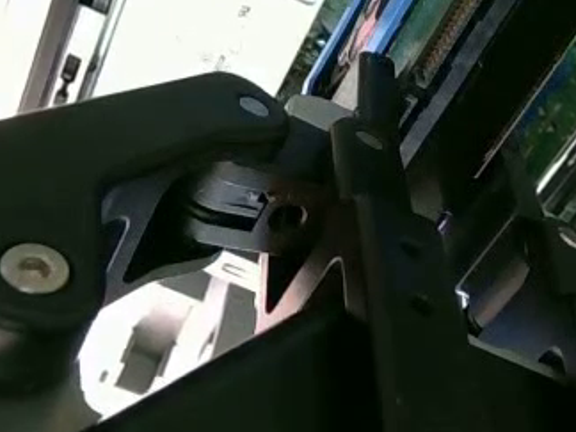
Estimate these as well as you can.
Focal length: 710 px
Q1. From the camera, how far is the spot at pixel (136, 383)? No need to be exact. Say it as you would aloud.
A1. Sixty-three centimetres

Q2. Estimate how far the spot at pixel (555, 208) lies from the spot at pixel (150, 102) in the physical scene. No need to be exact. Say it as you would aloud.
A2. Forty-six centimetres

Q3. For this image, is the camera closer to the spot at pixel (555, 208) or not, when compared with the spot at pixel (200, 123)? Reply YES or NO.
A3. NO

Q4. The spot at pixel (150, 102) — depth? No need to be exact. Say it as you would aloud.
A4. Ten centimetres

